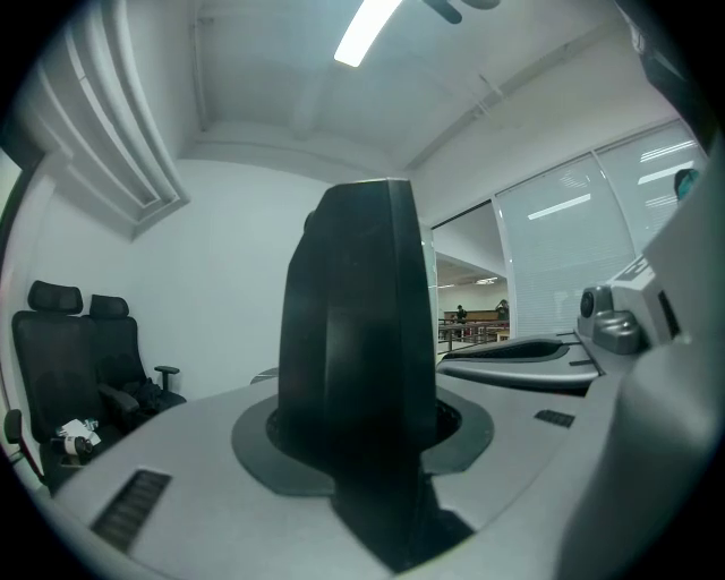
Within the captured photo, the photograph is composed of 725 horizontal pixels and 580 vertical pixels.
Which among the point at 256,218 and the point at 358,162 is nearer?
the point at 256,218

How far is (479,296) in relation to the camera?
3.969 meters

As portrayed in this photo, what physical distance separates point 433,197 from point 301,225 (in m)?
1.930

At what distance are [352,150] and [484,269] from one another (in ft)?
10.757

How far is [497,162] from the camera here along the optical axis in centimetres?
146.5

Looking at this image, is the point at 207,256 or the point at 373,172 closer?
the point at 207,256

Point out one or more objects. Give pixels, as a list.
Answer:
- long white ceiling lamp [368,30]

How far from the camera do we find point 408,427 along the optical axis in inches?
1.69

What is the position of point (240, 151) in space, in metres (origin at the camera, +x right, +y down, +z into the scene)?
(-1.299, -1.471, 1.314)

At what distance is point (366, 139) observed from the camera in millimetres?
1918

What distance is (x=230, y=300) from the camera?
1.140 m

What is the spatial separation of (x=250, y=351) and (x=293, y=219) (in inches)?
46.41

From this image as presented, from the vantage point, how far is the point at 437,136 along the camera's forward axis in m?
1.858

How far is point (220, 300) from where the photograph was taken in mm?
1103

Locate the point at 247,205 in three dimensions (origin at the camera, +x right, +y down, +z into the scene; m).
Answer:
(-0.983, -0.710, 1.234)

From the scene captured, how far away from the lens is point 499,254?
11.552 feet

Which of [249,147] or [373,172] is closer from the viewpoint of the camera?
[249,147]

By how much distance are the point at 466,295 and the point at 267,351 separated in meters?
4.458
